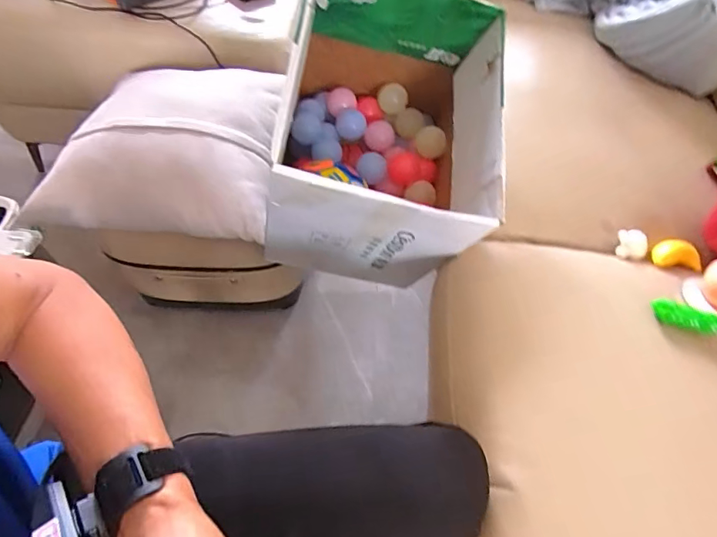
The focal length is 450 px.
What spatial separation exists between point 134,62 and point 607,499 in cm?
112.3

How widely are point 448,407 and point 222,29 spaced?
863 mm

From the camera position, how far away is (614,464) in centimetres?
48.6

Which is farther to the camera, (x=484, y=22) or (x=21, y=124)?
(x=21, y=124)

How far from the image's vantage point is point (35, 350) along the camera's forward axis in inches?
13.73

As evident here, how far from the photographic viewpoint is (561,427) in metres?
0.507

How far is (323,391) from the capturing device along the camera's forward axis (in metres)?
0.986

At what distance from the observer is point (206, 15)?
0.921 m

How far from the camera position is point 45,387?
1.128 ft

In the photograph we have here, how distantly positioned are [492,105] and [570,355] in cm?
33.3

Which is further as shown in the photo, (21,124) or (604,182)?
(21,124)

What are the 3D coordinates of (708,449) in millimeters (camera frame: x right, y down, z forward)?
(362, 186, 477)

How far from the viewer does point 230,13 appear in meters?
0.928

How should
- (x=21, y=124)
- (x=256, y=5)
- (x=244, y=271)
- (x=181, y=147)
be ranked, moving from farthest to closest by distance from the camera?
(x=21, y=124)
(x=256, y=5)
(x=244, y=271)
(x=181, y=147)

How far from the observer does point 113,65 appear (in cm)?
96.7

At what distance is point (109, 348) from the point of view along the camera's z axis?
354 millimetres

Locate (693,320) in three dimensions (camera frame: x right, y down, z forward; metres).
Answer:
(0.396, 0.061, 0.536)

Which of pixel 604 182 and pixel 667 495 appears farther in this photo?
pixel 604 182

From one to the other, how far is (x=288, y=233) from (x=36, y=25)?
2.650ft

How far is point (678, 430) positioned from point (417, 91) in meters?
0.620

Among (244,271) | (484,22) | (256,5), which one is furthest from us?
(256,5)

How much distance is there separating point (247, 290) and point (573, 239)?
2.017 ft

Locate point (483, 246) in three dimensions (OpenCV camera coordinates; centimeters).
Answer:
(17.2, -3.1, 61.8)
